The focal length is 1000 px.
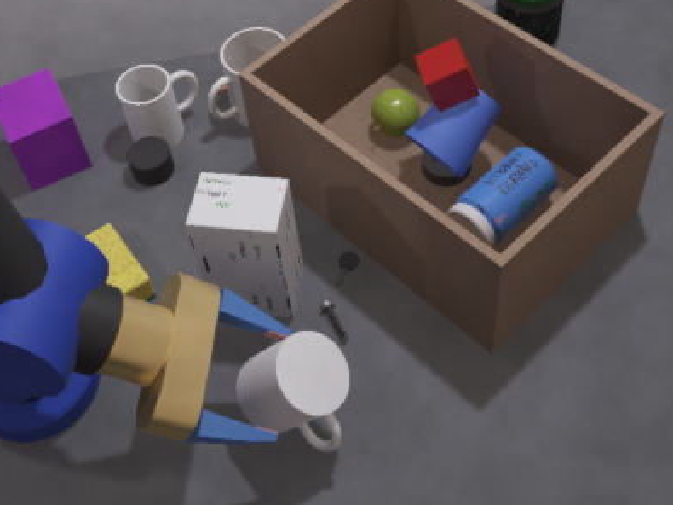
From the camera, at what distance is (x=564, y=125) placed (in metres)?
1.163

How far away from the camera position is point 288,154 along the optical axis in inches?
45.54

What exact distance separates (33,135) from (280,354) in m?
0.457

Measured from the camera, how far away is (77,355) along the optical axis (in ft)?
2.848

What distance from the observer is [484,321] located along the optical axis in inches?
41.49

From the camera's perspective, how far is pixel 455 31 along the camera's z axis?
1200 millimetres

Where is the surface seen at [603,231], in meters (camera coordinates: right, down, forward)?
(0.299, -0.025, 1.133)

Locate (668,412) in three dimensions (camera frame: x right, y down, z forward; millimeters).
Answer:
(337, 160, 1043)

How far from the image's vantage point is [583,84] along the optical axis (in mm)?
1092

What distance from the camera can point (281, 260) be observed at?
1036 millimetres

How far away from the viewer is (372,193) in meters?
1.058

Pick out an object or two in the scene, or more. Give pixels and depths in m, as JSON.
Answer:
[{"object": "cylinder", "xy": [150, 161], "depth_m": 1.230}, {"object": "jar", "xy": [505, 195], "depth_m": 1.123}, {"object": "box", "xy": [247, 239], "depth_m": 1.012}]

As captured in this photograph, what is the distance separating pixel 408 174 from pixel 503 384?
0.973 feet
